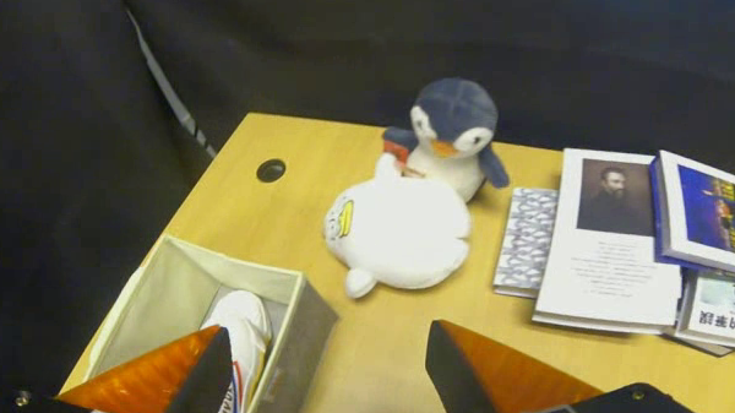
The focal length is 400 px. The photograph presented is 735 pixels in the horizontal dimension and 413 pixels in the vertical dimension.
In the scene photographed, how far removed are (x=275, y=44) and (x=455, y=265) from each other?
1.833 ft

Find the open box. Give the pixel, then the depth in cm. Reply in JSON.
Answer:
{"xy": [298, 356], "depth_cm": 39.1}

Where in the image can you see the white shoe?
(239,356)

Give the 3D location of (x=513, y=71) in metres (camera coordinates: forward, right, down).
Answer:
(0.554, 0.229, -0.230)

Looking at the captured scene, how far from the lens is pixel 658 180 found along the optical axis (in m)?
0.403

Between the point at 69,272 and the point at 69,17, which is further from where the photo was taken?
the point at 69,272

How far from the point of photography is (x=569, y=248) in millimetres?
415

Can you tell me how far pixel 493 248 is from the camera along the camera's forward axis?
533 millimetres

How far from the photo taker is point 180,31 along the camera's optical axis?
73.1 centimetres

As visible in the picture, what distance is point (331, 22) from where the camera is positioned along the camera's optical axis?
60.1cm

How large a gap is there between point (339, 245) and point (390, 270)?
0.075 metres

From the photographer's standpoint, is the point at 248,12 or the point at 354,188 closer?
the point at 354,188

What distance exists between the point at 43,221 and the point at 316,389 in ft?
2.478

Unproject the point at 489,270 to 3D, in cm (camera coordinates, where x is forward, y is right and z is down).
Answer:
(51.4, 16.3, 9.9)

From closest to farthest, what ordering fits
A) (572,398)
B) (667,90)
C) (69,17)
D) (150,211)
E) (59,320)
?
(572,398) < (667,90) < (69,17) < (59,320) < (150,211)

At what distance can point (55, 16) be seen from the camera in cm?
57.8

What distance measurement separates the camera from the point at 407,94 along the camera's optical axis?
68.0 cm

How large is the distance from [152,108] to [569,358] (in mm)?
1090

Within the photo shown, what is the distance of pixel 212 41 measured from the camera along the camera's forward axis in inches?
28.79
